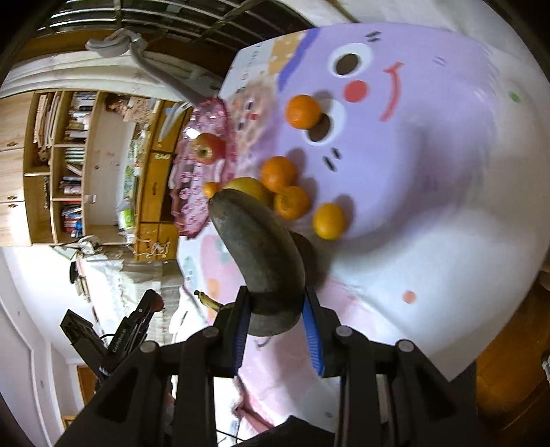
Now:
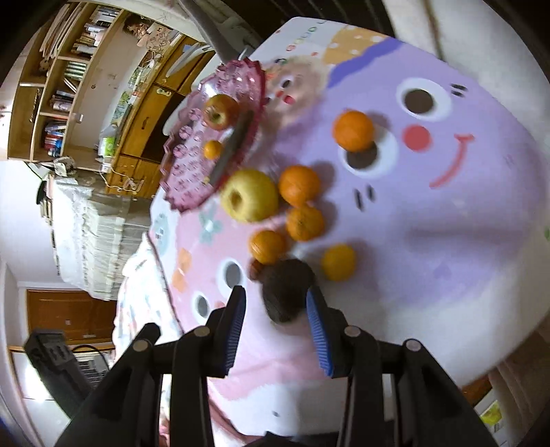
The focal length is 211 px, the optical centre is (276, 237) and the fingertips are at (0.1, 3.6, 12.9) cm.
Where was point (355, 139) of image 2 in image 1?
[303, 115]
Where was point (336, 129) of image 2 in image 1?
[287, 115]
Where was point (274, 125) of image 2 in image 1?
[250, 141]
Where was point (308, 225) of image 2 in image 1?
[291, 200]
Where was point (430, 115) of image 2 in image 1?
[359, 68]
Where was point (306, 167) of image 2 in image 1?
[277, 156]
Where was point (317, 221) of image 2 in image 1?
[301, 196]
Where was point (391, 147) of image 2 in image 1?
[338, 110]
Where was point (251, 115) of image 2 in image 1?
[230, 140]
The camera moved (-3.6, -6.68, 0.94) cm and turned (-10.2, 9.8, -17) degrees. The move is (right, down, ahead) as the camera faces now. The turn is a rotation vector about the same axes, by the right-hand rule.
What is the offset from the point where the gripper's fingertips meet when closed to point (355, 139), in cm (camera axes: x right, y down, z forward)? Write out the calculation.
Match in image 1: (303, 115)
Lens distortion: too large to triangulate
Depth by eye: about 17.9 cm
Right of the camera: about 7.8 cm
Down from the camera: about -9.5 cm
Offset = (right, down, depth) - fingertips = (7.8, -9.5, 17.9) - (0.1, 3.6, 12.9) = (7.7, -13.1, 5.0) cm
Would the fingertips close on that exact spot? no
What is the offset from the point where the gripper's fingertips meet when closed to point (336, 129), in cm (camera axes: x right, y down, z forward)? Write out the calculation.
Match in image 1: (287, 115)
Lens distortion: large, but it has little effect on this depth
With the camera's turn undone = (287, 115) rotated by (10.2, -9.8, 17) degrees = (296, 65)
Disparity in y = 65 - 129 = -64 px
Pixels from centre = 65 - 237 = -172 px
Depth = (focal length * move down - pixels from centre * move ahead) / disparity = (211 * (-6.68) - (-172) * 0.94) / (-64) = (-1409.48 - (-161.68)) / (-64) = -1247.8 / (-64) = 19.5 cm
Right of the camera: about 6.4 cm
Down from the camera: about -11.4 cm
Offset = (right, down, depth) - fingertips = (6.4, -11.4, 19.5) - (0.1, 3.6, 12.9) = (6.3, -15.0, 6.6) cm
Would the fingertips close on that exact spot? no
